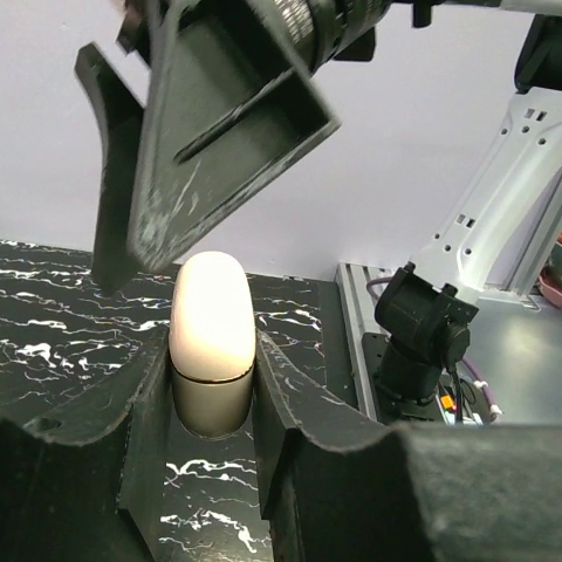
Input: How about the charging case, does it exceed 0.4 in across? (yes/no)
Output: Yes
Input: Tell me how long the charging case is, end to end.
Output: 2.0 in
